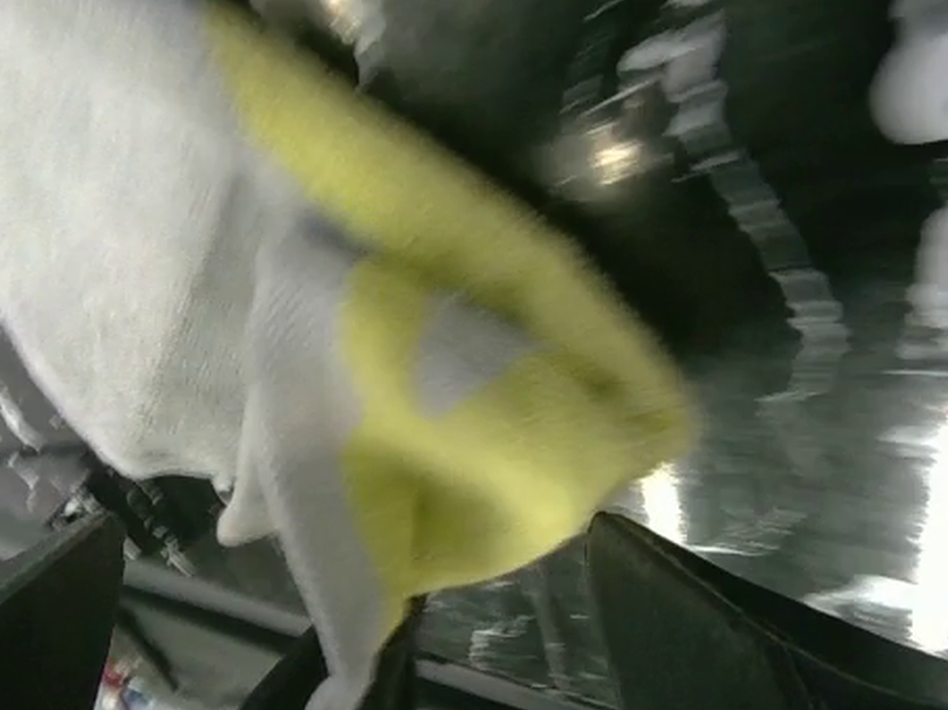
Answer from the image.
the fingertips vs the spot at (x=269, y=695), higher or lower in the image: Higher
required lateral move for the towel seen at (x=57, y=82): Left
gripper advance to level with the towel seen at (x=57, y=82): 83 mm
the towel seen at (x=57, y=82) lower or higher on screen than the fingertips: Higher
